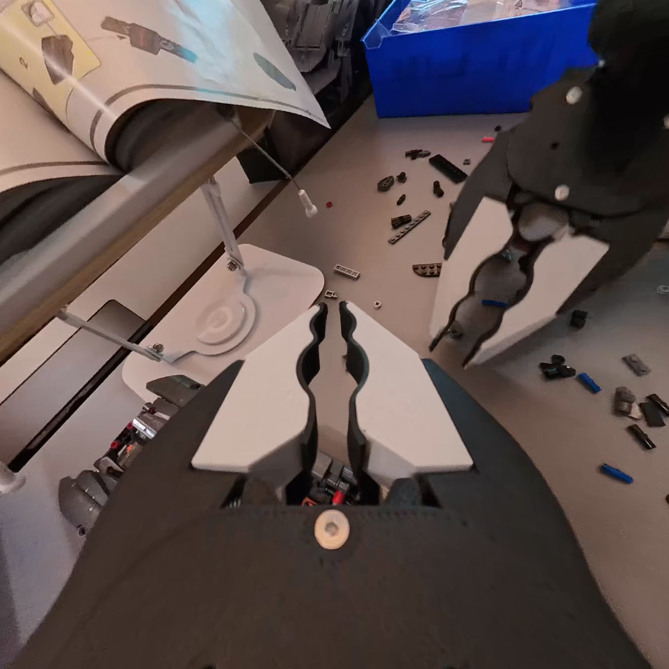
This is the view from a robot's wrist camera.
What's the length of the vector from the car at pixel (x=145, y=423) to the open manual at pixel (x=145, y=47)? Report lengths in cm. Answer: 23
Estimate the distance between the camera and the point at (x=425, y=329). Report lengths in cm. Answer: 27
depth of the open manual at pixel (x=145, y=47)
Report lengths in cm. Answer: 14
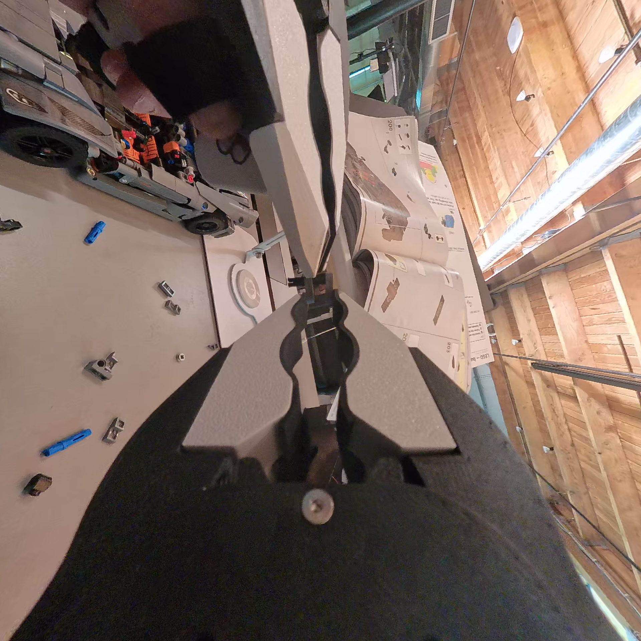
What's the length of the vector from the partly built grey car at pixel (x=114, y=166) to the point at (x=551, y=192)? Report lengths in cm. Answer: 350
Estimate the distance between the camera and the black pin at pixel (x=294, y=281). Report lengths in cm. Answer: 16
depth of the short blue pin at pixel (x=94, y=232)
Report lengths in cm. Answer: 21
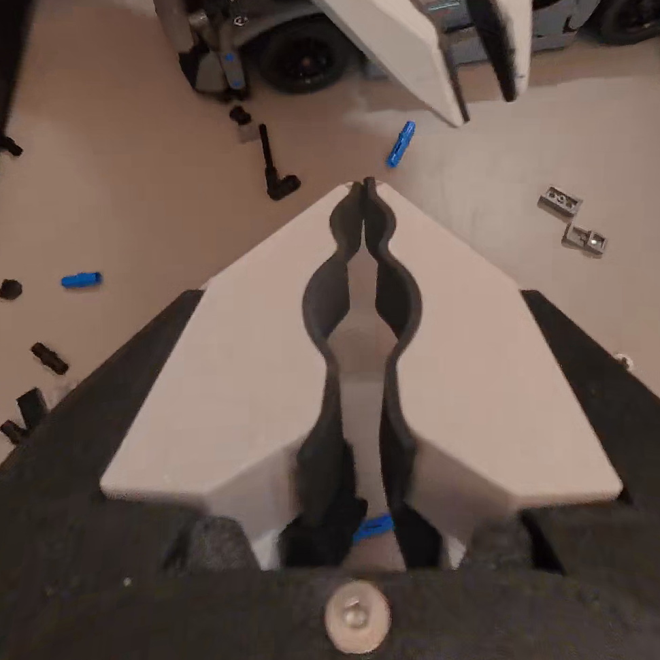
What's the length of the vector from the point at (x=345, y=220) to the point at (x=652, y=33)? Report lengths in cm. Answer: 23
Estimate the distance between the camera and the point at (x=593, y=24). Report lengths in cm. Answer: 23
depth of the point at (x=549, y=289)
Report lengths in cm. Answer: 22
